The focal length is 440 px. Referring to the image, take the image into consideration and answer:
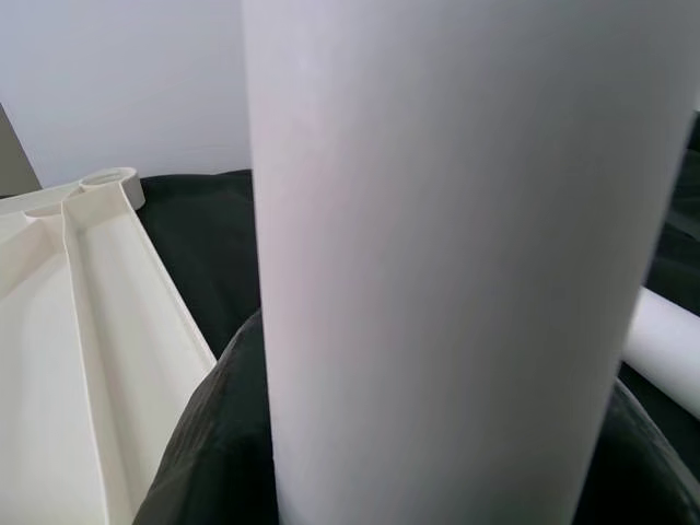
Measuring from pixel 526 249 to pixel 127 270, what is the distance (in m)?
0.385

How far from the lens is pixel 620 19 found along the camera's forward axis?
0.040 metres

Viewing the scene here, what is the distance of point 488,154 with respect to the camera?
44 mm

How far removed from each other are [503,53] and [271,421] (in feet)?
0.171

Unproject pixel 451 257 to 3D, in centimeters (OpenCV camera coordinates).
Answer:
(1.1, 0.0, 4.8)

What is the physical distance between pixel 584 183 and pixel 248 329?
5.3cm

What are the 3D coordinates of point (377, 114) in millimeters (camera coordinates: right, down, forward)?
(3, -14, 44)

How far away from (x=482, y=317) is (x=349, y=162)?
2.3cm

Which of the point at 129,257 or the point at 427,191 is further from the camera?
the point at 129,257

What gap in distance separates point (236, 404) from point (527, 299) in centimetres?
4.0

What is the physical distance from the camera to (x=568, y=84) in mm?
42

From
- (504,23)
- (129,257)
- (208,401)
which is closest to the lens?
(504,23)

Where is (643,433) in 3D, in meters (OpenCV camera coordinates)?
(0.042, 0.025, 0.063)

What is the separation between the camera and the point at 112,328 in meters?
0.293

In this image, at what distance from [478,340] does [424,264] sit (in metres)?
0.012

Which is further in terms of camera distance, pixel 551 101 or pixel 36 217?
pixel 36 217

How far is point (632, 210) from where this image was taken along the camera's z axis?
4.8 centimetres

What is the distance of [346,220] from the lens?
0.159 feet

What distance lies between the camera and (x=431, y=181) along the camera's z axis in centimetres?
4.5

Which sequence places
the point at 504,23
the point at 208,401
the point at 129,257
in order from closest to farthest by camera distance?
the point at 504,23 → the point at 208,401 → the point at 129,257

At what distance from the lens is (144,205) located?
532 mm

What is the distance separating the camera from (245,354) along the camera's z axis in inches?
2.62

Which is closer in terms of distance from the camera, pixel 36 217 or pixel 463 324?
pixel 463 324
